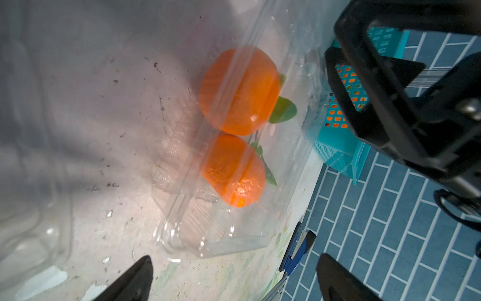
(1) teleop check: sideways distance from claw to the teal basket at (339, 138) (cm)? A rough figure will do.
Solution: Estimate: 18 cm to the right.
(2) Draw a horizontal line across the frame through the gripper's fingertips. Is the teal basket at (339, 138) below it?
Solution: No.
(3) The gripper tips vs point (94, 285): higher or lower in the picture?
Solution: In the picture, the gripper tips appear higher than point (94, 285).
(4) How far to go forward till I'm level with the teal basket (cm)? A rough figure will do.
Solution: Still 21 cm.
